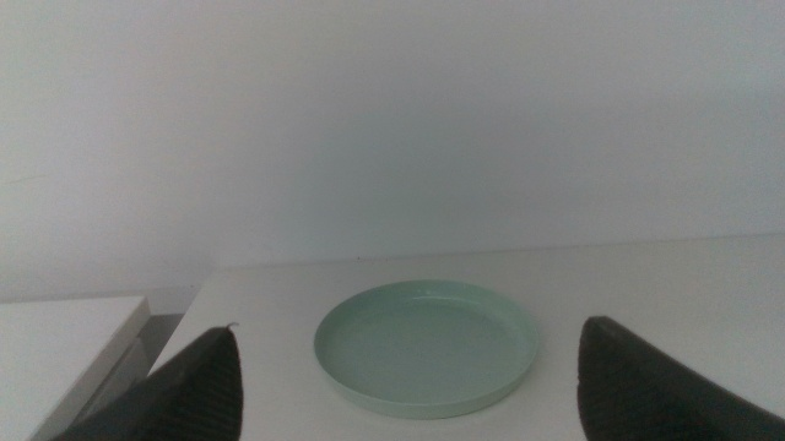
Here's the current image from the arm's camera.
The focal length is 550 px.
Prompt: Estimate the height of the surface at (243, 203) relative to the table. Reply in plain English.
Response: It's 7.9cm up.

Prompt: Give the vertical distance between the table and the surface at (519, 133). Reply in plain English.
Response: Its height is 13.8cm.

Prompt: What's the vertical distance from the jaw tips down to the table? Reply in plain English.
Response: The drop is 19.7cm.

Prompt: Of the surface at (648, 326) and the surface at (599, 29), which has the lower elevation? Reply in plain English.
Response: The surface at (648, 326) is lower.

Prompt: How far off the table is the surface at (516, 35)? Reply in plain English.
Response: Its height is 24.0cm.

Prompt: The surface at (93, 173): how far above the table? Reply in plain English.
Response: Its height is 12.6cm.

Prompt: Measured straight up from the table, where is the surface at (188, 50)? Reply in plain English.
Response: Its height is 24.6cm.

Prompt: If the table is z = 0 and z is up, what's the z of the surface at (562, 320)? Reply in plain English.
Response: It's 0.0cm up.

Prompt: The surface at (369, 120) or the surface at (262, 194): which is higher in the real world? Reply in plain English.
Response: It's the surface at (369, 120).

